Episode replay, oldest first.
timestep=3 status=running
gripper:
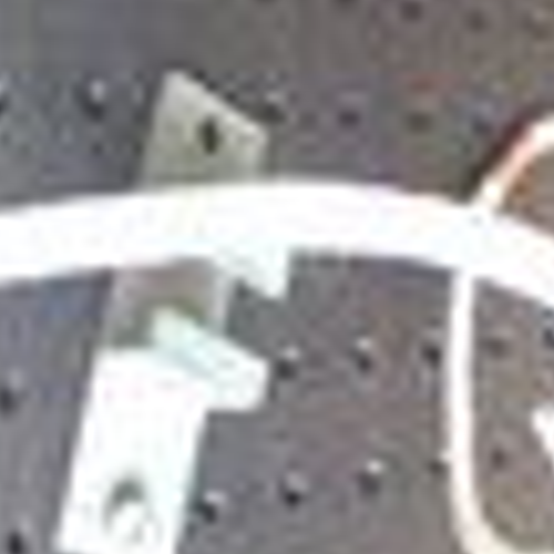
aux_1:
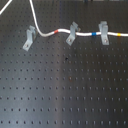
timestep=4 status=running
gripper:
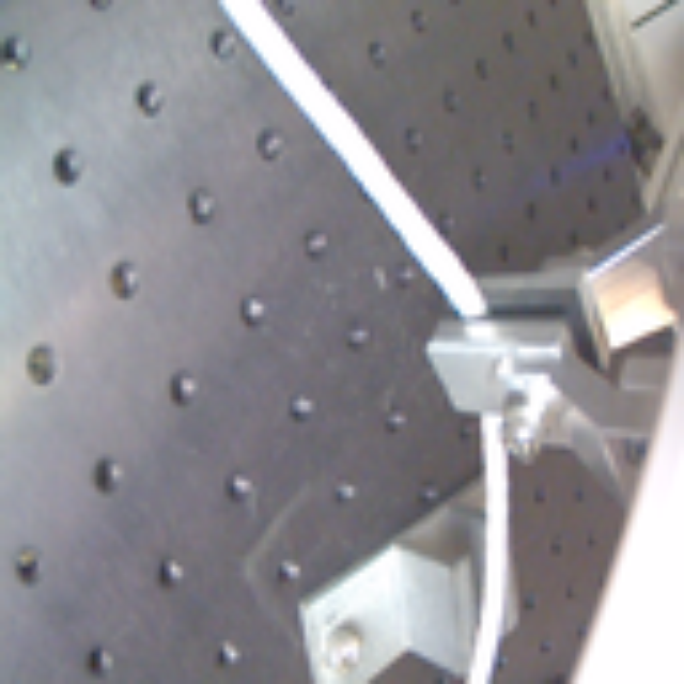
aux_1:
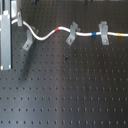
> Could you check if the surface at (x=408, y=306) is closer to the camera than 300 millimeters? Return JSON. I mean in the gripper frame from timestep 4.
{"estimate": true}
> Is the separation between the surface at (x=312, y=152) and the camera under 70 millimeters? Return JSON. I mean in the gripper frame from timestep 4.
{"estimate": false}
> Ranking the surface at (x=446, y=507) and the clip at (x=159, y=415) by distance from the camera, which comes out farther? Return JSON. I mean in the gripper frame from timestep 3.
{"estimate": "surface at (x=446, y=507)"}
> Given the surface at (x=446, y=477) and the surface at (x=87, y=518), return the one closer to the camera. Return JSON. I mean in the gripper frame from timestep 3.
{"estimate": "surface at (x=87, y=518)"}
